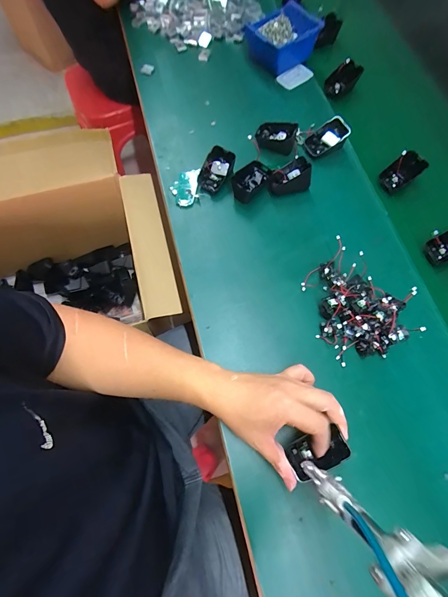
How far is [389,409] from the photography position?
411 millimetres

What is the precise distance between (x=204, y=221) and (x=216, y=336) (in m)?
0.195

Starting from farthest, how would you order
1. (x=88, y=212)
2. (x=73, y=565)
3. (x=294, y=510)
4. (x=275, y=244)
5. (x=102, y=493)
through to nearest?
1. (x=88, y=212)
2. (x=275, y=244)
3. (x=294, y=510)
4. (x=102, y=493)
5. (x=73, y=565)

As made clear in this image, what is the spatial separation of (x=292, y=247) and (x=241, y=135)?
0.254 meters

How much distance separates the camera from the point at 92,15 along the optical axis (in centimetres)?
68.4

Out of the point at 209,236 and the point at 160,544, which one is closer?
the point at 160,544

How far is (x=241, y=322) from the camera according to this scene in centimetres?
45.6

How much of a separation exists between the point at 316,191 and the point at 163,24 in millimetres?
499

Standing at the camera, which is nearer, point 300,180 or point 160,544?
point 160,544

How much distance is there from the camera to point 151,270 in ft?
2.442

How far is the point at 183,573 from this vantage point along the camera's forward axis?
440 mm

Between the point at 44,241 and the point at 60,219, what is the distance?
0.088 meters

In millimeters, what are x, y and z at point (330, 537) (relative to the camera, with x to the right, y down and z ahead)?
(123, 274, 361)

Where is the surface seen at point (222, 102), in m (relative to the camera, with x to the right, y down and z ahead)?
(-0.002, -0.379, 0.610)

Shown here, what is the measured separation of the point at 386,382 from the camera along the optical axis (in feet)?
1.378

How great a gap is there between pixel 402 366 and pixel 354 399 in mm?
79

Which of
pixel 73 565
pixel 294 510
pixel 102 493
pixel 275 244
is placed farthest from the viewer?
pixel 275 244

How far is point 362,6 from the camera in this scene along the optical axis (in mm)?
1391

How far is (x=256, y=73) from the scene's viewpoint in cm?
63.7

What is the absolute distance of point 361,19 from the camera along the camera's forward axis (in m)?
1.428

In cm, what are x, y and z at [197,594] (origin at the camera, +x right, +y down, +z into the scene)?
(-3.6, 41.0, 43.7)

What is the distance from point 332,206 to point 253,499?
449 millimetres

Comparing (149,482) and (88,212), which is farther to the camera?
(88,212)
